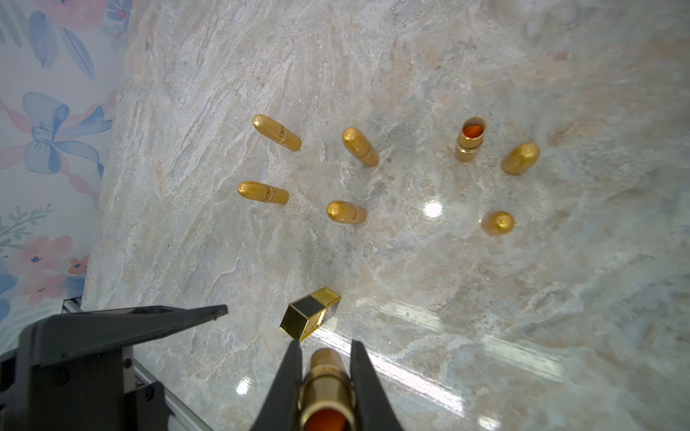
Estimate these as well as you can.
Input: Please give distance of the surface at (x=238, y=223) from the surface at (x=539, y=264).
Output: 13.1 inches.
Input: In three-dimensional space, how far apart are the surface at (x=124, y=388) and the surface at (x=403, y=141)?
Output: 11.2 inches.
Input: What's the distance to the surface at (x=238, y=223) from the camera position?
Output: 13.4 inches.
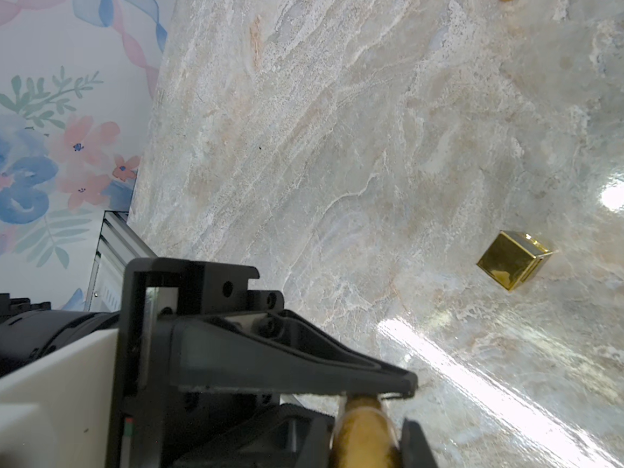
Input: Please give distance of the surface at (x=208, y=100) from the surface at (x=431, y=90).
Output: 12.2 inches.
Input: In three-dimensional space, how far apart are the surface at (x=94, y=119) and the surface at (x=547, y=52)?
Output: 24.1 inches.
Input: What's the distance to the surface at (x=309, y=371) from the camera position?
Output: 4.7 inches.
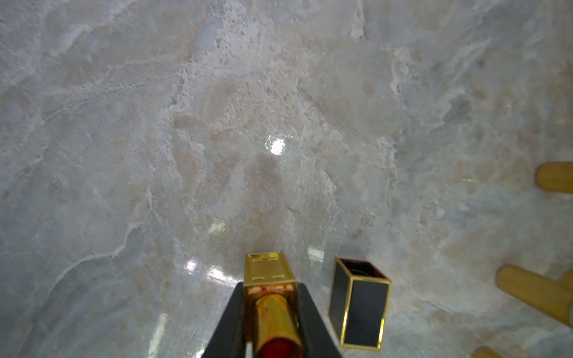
Input: Please give distance of the surface at (x=132, y=123) from the surface at (x=484, y=257).
Output: 9.3 inches.
Input: In three-dimensional space, how far apart are the surface at (x=81, y=290) and the surface at (x=297, y=68)?
Output: 7.3 inches.
Input: What's the distance to the surface at (x=401, y=279) from the camera position?
Output: 5.1 inches.
